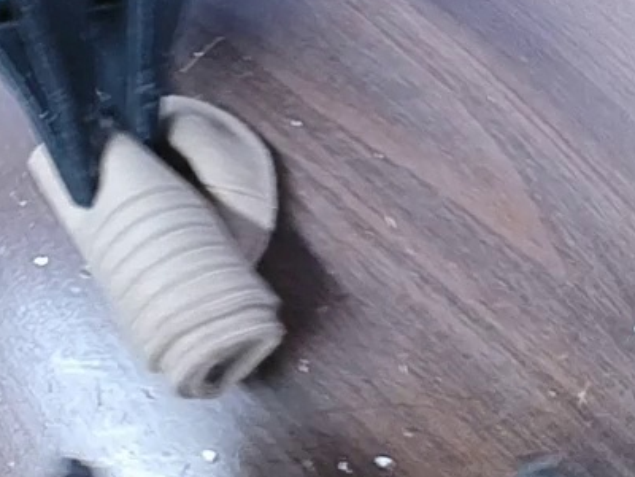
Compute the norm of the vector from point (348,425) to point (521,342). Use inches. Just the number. 2.0
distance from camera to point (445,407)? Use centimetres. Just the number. 13.2
